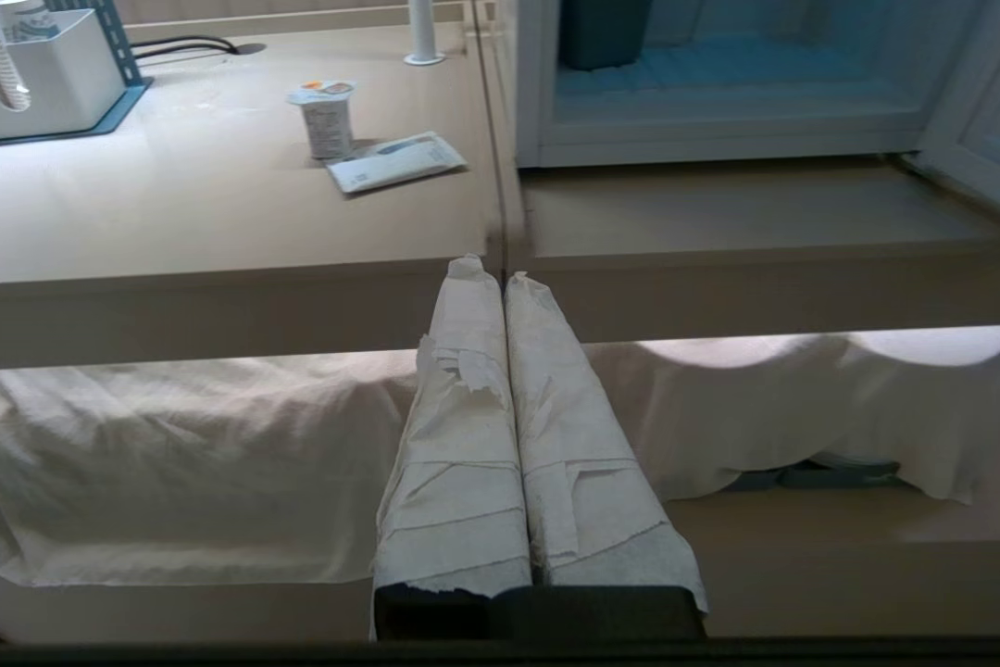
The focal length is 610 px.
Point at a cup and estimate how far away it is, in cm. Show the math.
Location: (326, 115)
Edges: (321, 81), (321, 160)
Span in pixels = 160 - 81 = 79 px
Physical span ≈ 7.7 cm
Depth = focal length · physical span / span in pixels = 610 · 7.7 / 79 = 59.5 cm
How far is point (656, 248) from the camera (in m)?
0.472
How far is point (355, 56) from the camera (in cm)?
88.0
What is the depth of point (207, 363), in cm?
83.0
